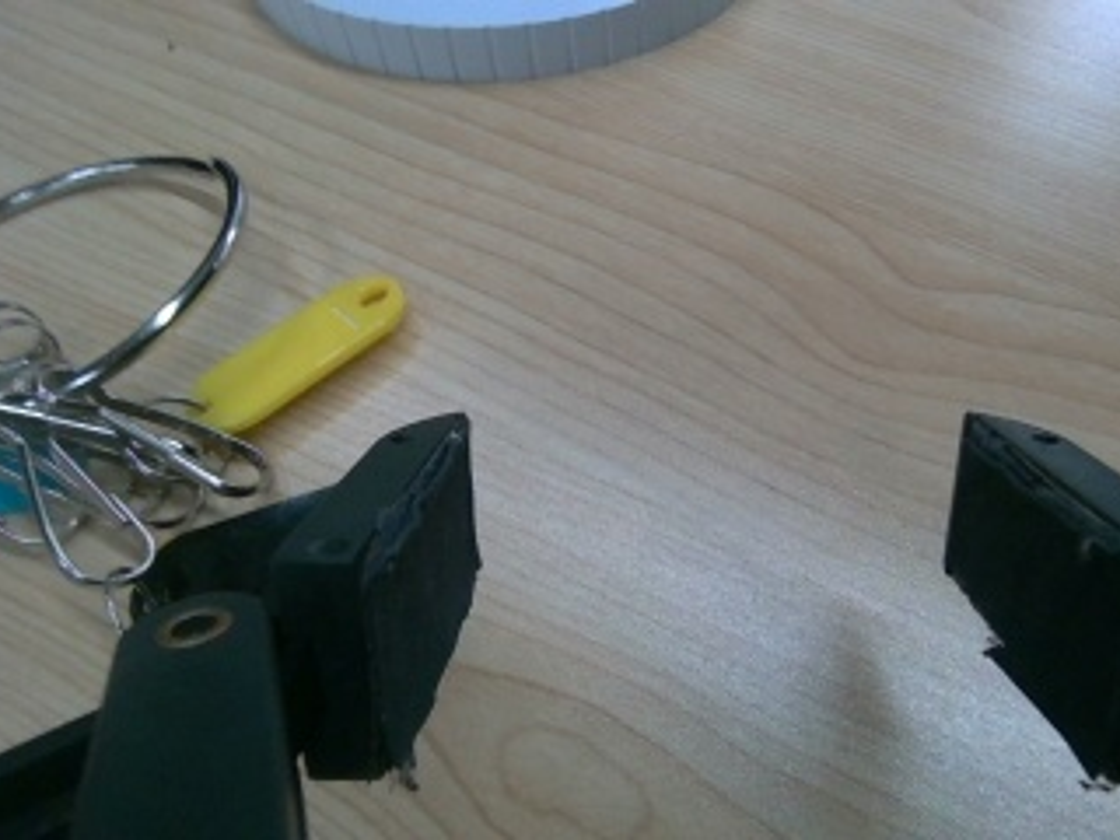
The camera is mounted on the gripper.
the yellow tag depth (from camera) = 15.1 cm
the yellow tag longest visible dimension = 4.5 cm
